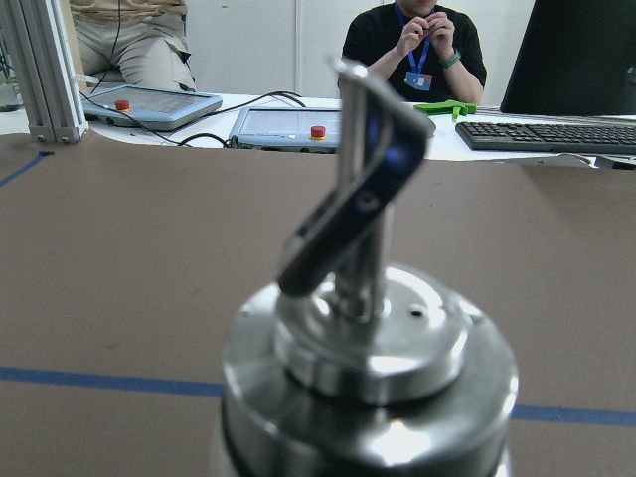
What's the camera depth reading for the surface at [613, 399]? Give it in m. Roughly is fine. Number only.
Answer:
0.28
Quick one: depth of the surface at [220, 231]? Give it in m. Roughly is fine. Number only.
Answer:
0.44
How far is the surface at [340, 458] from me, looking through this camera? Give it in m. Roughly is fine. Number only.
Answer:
0.11
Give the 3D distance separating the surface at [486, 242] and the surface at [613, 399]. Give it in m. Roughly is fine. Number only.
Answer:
0.18
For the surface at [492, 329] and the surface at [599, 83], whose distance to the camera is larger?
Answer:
surface at [599, 83]
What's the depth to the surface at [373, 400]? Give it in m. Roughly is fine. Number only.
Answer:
0.12
